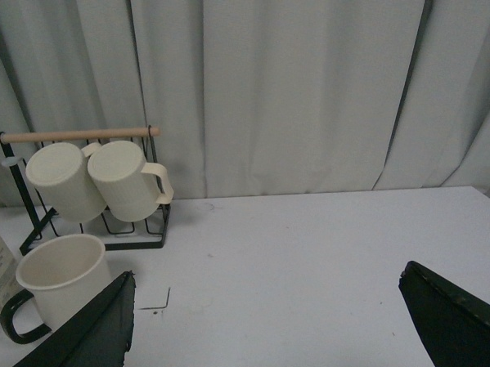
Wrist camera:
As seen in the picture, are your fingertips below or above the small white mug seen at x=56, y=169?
In the picture, the fingertips are below the small white mug seen at x=56, y=169.
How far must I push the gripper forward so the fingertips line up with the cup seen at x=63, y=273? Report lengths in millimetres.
About 237 mm, forward only.
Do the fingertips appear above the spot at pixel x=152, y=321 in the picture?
Yes.
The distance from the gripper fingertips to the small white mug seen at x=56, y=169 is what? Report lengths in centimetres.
40.5 cm in a straight line.
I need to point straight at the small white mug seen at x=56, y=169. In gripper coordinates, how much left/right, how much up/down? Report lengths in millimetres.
Move the gripper 235 mm left and 109 mm down.
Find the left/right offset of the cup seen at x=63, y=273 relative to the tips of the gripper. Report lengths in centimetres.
22.1 cm left, more or less.
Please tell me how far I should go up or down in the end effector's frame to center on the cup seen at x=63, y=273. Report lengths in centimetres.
The up/down offset of the cup seen at x=63, y=273 from the tool axis, in the gripper's own frame, is 22.1 cm down.
